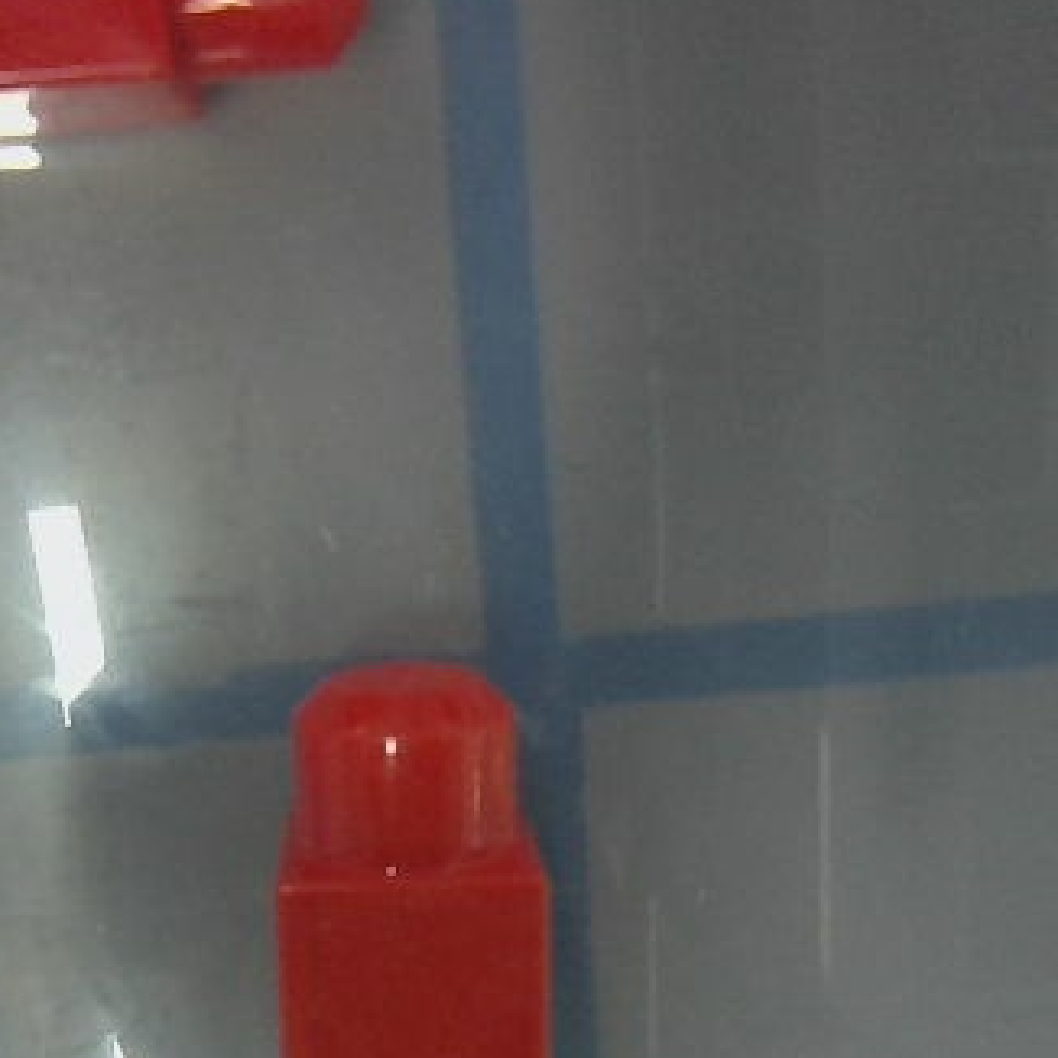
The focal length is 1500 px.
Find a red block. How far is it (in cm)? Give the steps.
Pixel: (413, 881)
Endpoints: (280, 924), (546, 924)
Apparent size = 546 - 280 = 266 px
Real size ≈ 3.0 cm
Distance = focal length · real size / apparent size = 1500 · 3.0 / 266 = 16.9 cm
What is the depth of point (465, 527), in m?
0.196
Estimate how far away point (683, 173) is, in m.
0.185
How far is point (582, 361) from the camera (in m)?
0.191
